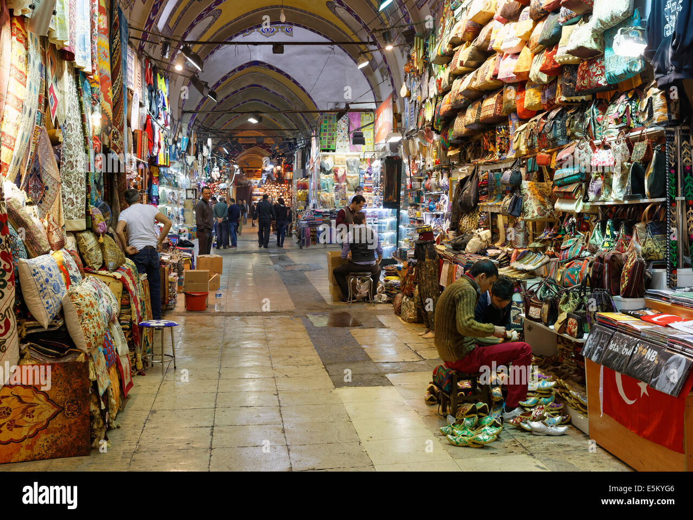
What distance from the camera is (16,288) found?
10.7ft

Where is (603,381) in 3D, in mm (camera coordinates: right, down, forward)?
(1391, 656, 3386)

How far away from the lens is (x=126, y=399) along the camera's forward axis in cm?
434

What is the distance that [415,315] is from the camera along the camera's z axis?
7.07m

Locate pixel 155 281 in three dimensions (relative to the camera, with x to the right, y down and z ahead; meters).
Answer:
(-1.96, 0.22, 6.42)

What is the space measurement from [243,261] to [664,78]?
37.5 feet

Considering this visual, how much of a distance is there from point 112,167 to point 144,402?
9.19ft

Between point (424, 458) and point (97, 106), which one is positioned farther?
point (97, 106)

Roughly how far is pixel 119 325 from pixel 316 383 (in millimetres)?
1512

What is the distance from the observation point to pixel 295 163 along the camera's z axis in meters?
30.5

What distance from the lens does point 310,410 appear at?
4.16 metres

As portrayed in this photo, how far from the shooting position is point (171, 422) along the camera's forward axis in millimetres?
3894

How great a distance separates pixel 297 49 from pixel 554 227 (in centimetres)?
1379

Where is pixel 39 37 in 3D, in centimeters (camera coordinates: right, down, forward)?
(-202, -147, 413)

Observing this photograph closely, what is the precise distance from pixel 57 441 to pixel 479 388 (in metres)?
2.46

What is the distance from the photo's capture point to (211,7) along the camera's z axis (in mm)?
12673

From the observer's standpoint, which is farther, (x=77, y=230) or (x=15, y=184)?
(x=77, y=230)

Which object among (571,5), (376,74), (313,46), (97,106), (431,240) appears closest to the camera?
(571,5)

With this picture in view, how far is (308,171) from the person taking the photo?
2421cm

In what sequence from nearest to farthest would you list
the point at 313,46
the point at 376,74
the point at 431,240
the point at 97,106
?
the point at 97,106 → the point at 431,240 → the point at 376,74 → the point at 313,46

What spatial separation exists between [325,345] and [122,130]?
3.57m

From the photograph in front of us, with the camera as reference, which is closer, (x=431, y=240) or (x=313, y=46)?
(x=431, y=240)

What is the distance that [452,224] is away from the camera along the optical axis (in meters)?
7.39
